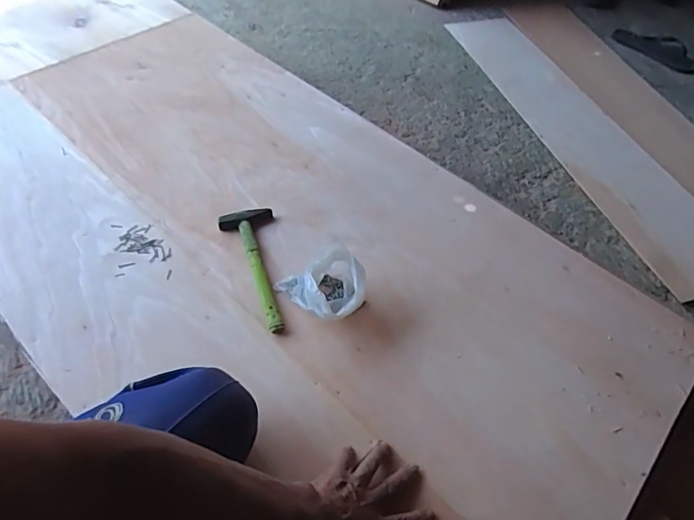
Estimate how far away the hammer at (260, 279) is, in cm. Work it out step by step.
Edges: (261, 208), (274, 334)
Physical span across the line of sight ≈ 20.2 cm
Span in the image = √((274 − 261)² + (334 − 208)²) = 127 px
Focal length ≈ 470 px
Distance from the camera = focal length × physical span ÷ span in the image = 470 × 20.2 ÷ 127 = 74.8 cm
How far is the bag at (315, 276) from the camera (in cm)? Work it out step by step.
Edges: (298, 305), (359, 261)
Physical span across the line of sight ≈ 11.2 cm
Span in the image = √((359 − 298)² + (305 − 261)²) = 75 px
Distance from the camera = focal length × physical span ÷ span in the image = 470 × 11.2 ÷ 75 = 70.2 cm
